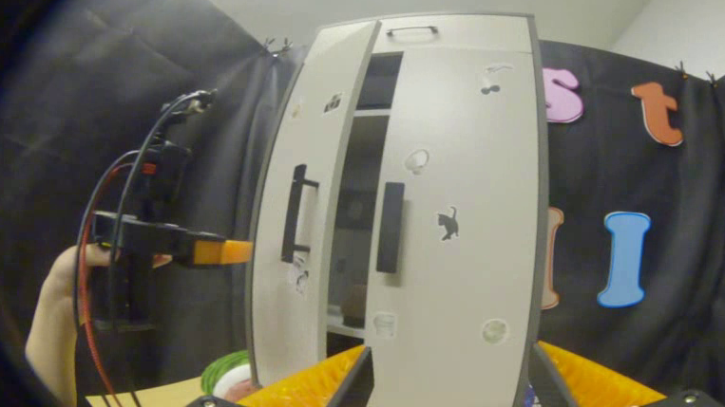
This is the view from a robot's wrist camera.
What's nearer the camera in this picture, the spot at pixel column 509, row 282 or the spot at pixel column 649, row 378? spot at pixel column 509, row 282
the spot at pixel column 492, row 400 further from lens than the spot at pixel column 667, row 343 No.
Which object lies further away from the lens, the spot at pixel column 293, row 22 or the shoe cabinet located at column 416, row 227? spot at pixel column 293, row 22
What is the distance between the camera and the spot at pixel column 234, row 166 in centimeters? 93.0
